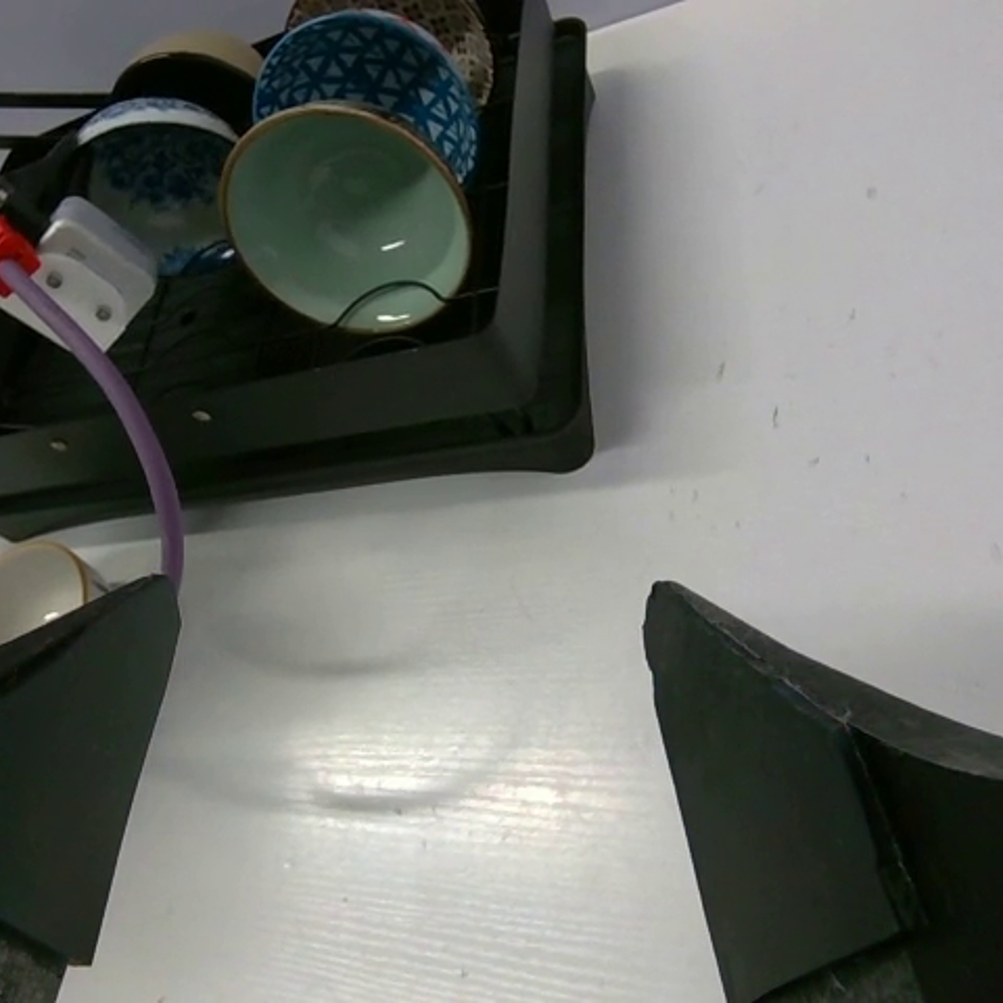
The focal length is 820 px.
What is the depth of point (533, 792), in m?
0.34
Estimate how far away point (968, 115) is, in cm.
40.0
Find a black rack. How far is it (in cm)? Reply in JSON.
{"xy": [266, 402], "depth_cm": 37.6}
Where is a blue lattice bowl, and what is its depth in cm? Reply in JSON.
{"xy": [364, 57], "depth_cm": 38.7}
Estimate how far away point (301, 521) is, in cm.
45.8
